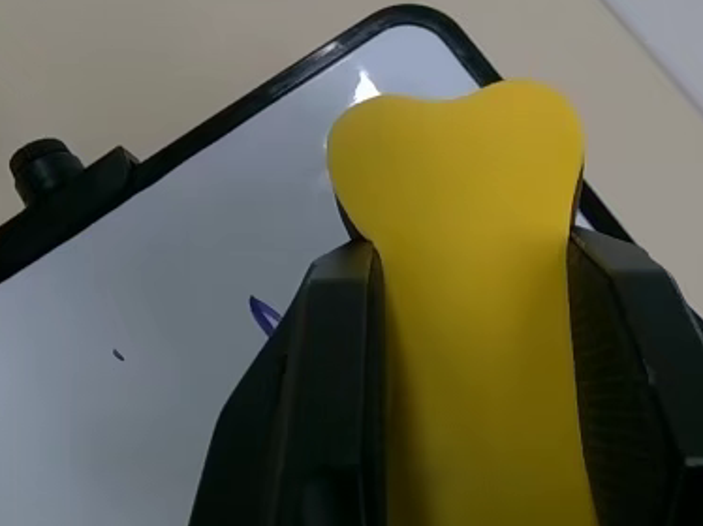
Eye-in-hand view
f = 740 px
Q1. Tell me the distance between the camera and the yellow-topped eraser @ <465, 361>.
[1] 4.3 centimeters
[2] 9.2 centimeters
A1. 2

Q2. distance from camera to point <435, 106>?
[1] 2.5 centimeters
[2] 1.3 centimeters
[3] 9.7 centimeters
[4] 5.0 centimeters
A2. 3

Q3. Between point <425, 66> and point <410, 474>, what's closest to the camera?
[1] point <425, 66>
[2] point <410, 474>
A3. 2

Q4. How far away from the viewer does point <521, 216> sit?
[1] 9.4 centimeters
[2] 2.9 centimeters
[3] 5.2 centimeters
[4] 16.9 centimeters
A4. 1

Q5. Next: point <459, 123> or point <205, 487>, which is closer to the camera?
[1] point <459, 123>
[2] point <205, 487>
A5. 2

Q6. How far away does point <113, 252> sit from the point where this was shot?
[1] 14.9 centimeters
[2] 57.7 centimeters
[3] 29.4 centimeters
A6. 1

